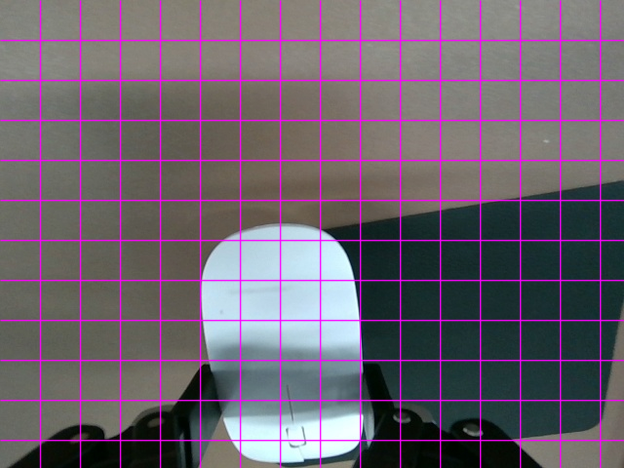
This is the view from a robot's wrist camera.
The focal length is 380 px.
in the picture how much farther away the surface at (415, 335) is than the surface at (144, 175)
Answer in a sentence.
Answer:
From the viewpoint, the surface at (415, 335) is farther than the surface at (144, 175) by approximately 0.04m.
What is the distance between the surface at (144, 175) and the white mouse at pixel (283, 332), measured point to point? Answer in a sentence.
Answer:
From the surface at (144, 175) to the white mouse at pixel (283, 332) it is 0.10m.
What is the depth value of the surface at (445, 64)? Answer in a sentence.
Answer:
The z-distance from the camera to the surface at (445, 64) is 0.15m.
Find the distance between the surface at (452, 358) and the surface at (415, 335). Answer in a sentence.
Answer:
A string stretched from the surface at (452, 358) to the surface at (415, 335) would measure 0.03m.
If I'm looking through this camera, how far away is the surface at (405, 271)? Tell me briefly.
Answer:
The depth of the surface at (405, 271) is 0.19m.
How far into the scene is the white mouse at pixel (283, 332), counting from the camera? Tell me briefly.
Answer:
The white mouse at pixel (283, 332) sits 0.15m from the camera.
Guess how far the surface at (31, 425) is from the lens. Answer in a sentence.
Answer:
From the look of it, the surface at (31, 425) is 0.23m from the camera.
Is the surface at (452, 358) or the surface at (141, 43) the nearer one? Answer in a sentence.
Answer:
Between the surface at (452, 358) and the surface at (141, 43), the lens is nearest to the surface at (141, 43).
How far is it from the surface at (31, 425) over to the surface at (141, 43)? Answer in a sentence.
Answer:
In the real scene, the surface at (31, 425) and the surface at (141, 43) are separated by 0.24m, point to point.
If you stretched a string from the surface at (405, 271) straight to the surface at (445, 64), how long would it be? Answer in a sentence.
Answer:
The distance separating the surface at (405, 271) and the surface at (445, 64) is roughly 0.10m.
